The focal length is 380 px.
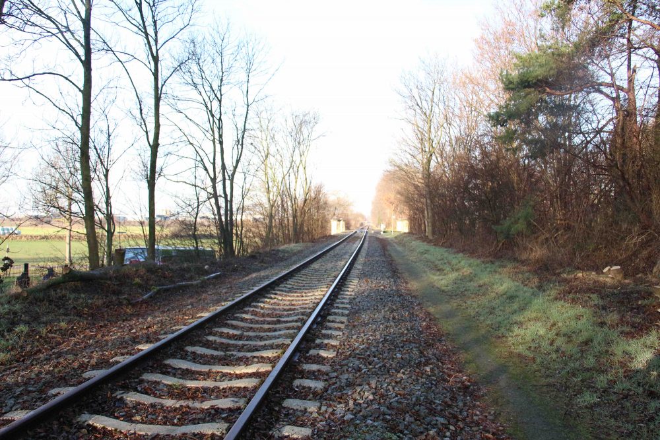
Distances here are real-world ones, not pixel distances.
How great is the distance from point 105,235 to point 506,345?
2364 centimetres

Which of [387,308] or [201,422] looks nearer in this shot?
[201,422]

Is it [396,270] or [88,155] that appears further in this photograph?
[396,270]

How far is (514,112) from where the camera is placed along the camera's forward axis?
11.6 metres

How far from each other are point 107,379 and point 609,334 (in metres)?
6.30

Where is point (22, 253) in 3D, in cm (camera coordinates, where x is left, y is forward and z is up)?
(2262, 2780, -247)

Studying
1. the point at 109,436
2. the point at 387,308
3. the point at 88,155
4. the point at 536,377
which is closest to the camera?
the point at 109,436

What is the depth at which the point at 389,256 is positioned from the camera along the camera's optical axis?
20.8m

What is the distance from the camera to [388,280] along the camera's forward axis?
463 inches

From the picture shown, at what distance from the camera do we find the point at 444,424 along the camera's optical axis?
354 centimetres

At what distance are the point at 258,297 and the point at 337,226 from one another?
54.1 metres

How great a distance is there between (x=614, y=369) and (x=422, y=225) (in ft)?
118

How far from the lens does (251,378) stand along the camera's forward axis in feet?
13.6

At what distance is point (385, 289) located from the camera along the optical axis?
1010 centimetres

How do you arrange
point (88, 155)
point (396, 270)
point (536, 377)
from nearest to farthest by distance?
point (536, 377), point (88, 155), point (396, 270)

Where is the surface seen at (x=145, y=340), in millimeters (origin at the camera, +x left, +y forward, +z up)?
(2634, 5402, -1724)

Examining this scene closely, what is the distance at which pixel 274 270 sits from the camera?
13.9 m

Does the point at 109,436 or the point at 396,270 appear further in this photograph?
the point at 396,270

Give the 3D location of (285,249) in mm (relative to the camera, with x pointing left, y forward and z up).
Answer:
(2886, 24516, -1924)

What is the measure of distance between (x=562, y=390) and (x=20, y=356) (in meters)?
6.78

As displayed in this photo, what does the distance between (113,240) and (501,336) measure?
24245 millimetres

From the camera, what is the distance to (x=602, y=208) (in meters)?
9.35

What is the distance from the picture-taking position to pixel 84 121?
10367 mm
